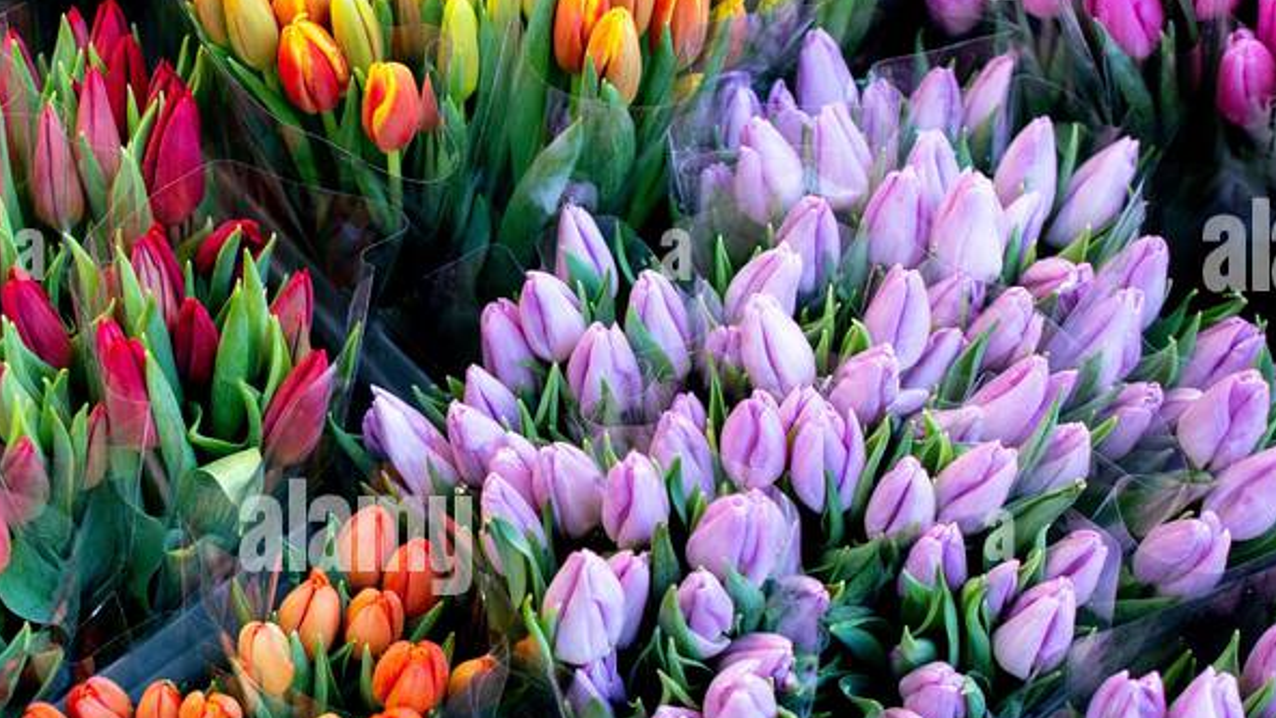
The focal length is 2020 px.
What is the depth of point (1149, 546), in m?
0.768
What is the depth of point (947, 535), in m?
0.747
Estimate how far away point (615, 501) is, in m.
0.758
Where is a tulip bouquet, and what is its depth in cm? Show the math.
Location: (856, 447)
Endpoints: (503, 598), (1242, 322)
Size in pixels = √((1242 − 503)² + (598 − 322)²) = 789 px
True size ≈ 30.3 cm
Distance = focal length × true size ÷ size in pixels = 2020 × 30.3 ÷ 789 = 77.6 cm
